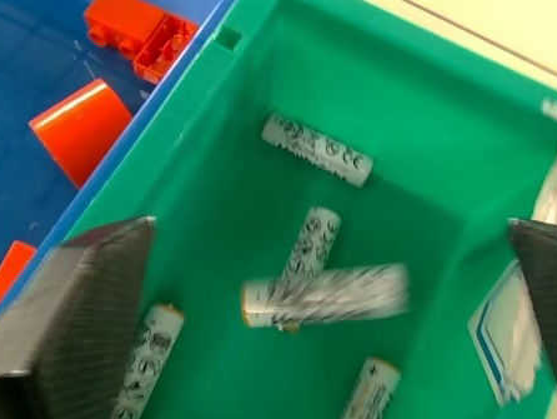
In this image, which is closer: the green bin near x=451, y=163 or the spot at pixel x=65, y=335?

The spot at pixel x=65, y=335, it seems.

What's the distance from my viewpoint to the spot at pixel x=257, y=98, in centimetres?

The spot at pixel x=257, y=98 sits about 18.6 centimetres away.

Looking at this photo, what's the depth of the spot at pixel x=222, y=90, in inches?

I'd estimate 5.8 inches.

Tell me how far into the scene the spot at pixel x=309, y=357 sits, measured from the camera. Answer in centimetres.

Its depth is about 19.0 centimetres.

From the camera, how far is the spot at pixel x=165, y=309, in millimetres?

Close to 182 millimetres.

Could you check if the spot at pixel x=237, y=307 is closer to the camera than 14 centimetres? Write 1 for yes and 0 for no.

0

